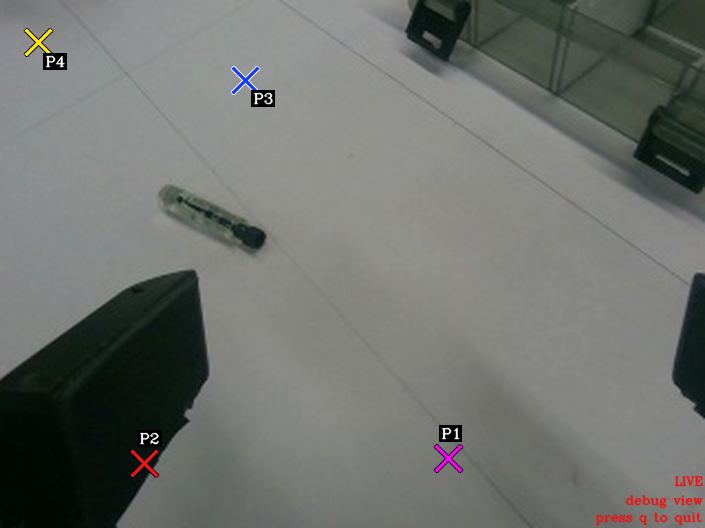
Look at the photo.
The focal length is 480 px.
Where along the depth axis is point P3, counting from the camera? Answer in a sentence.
The distance between the lens and point P3 is 243 millimeters.
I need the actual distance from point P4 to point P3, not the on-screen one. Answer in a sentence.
As the crow flies, point P4 to point P3 is 142 millimeters.
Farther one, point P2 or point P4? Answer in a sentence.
Of point P2 and point P4, the one farther from the camera is point P4.
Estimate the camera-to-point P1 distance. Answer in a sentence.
Point P1 sits 141 millimeters from the camera.
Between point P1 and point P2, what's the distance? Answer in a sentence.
Taking depth into account, point P1 and point P2 are 95 millimeters apart.
